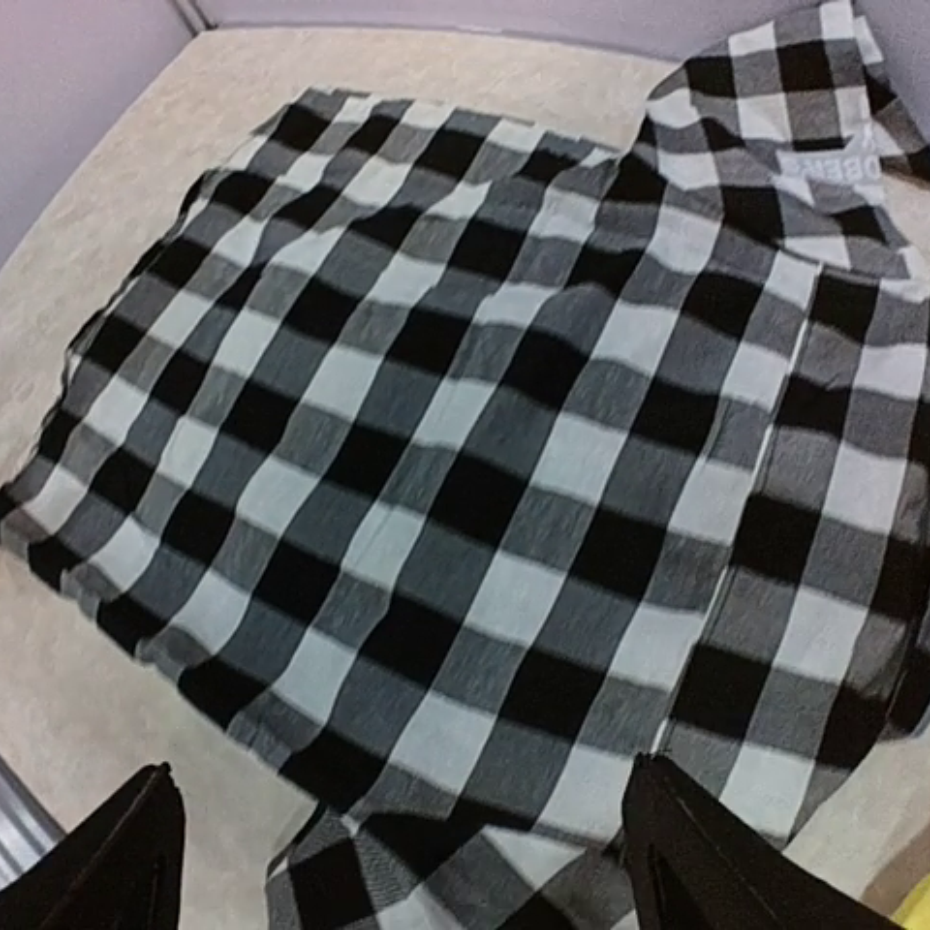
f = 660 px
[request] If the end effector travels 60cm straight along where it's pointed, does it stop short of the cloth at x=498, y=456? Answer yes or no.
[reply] no
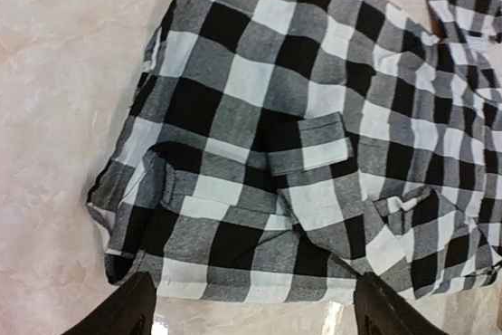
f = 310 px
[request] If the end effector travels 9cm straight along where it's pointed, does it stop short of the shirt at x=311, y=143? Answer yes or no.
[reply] yes
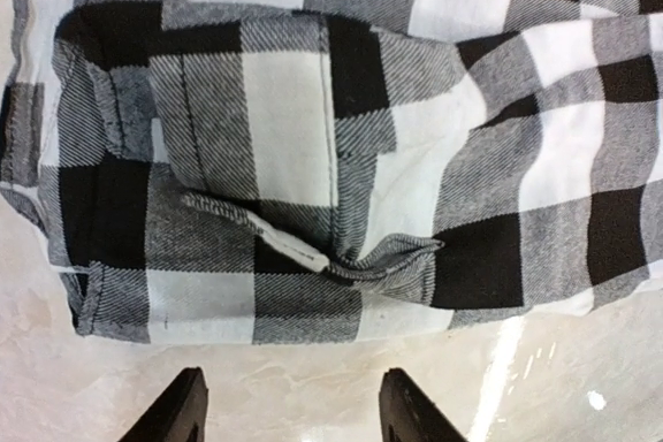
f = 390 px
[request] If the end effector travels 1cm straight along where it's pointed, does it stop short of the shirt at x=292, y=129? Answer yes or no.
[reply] yes
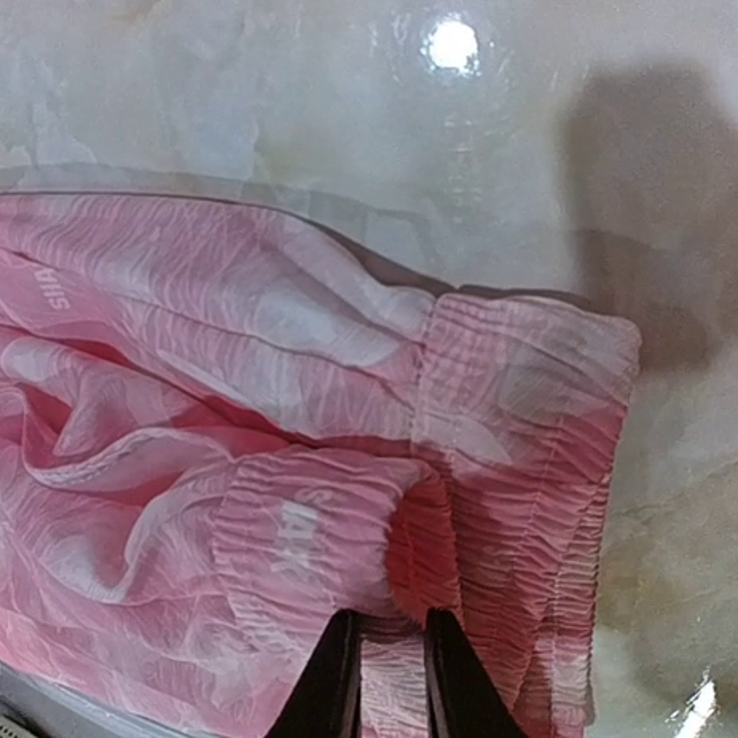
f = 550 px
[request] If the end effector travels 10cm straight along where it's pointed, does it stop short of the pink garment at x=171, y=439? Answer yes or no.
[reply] no
